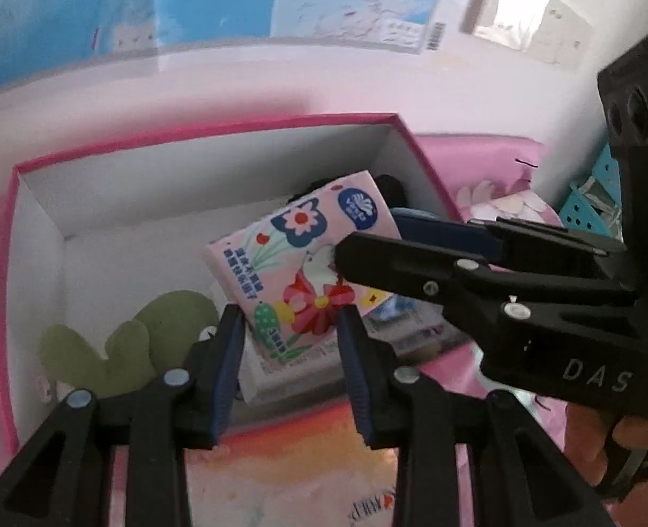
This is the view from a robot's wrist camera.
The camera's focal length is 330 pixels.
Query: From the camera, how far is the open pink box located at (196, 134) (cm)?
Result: It's 18.5cm away.
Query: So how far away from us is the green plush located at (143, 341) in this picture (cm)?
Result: Close to 14.9cm.
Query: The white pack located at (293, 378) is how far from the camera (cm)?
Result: It's 16.8cm away.
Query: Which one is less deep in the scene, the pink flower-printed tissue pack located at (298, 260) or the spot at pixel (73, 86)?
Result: The pink flower-printed tissue pack located at (298, 260) is nearer the lens.
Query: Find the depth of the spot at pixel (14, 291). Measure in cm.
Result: The spot at pixel (14, 291) sits about 12.1cm away.
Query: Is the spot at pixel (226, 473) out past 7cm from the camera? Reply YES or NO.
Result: YES.
